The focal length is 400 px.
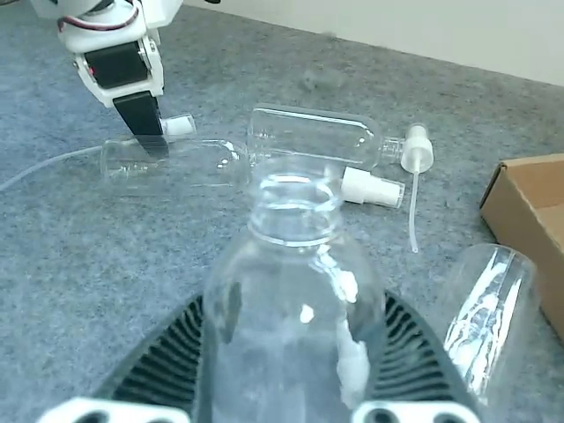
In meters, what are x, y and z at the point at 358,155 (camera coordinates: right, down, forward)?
(0.051, -0.044, 0.308)

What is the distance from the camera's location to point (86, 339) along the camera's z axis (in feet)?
0.69

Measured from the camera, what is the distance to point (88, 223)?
0.27 metres

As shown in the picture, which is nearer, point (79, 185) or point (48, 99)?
point (79, 185)

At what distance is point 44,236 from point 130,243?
0.06 metres

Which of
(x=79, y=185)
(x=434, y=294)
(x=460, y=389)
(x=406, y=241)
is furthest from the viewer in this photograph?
(x=79, y=185)

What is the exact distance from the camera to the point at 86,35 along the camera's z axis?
0.713 ft

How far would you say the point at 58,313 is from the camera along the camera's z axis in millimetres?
220

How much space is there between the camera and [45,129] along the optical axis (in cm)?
34.8

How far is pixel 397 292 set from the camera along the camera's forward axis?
0.740 ft

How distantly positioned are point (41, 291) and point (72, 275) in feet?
0.06

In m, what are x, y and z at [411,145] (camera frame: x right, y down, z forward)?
(0.087, -0.048, 0.290)

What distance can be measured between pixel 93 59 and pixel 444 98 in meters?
0.29

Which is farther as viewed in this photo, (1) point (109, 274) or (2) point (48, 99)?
(2) point (48, 99)

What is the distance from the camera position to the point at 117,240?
0.843 feet

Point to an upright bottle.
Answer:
(295,291)

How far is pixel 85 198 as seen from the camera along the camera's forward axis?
0.935ft

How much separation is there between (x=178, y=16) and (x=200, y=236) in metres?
0.40
